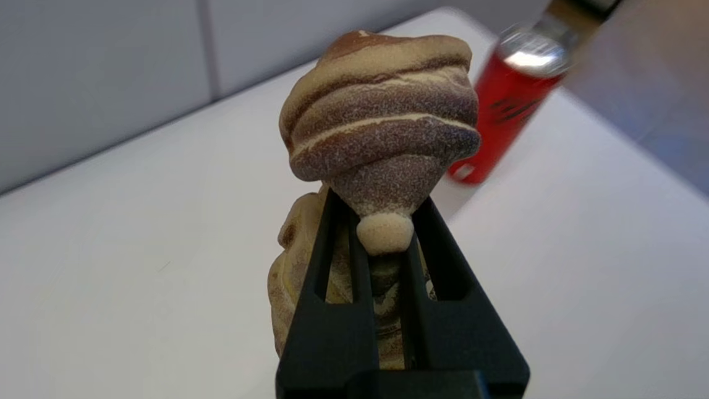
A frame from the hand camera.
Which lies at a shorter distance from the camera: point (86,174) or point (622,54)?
point (86,174)
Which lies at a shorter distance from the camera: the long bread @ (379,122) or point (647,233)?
the long bread @ (379,122)
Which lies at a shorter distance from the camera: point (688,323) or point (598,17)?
point (688,323)
